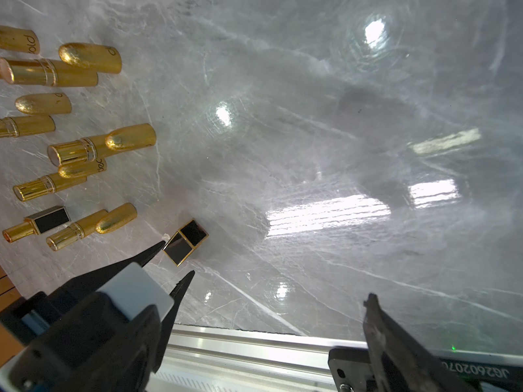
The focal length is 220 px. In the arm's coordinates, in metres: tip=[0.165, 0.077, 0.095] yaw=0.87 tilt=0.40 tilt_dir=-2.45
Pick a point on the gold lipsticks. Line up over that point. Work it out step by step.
Gold lipsticks: at (70, 151)
Where the gripper would land: (308, 219)
Offset right in the image ≈ -0.180 m
Offset up in the image ≈ 0.044 m
Image right, in the arm's axes = (cos(yaw), sin(yaw)) = (cos(0.87), sin(0.87)) = (0.645, 0.764)
Image up, in the arm's axes = (-sin(yaw), cos(yaw)) = (-0.764, 0.645)
Move = offset right × image right + offset up × image up = -0.180 × (0.645, 0.764) + 0.044 × (-0.764, 0.645) = (-0.150, -0.109) m
Goal = tip + move = (0.165, 0.077) + (-0.150, -0.109) = (0.015, -0.032) m
Length of the move = √((-0.150)² + (-0.109)²) = 0.185 m
Lined up already (within 0.02 m)? 0.185 ≥ 0.02, so no
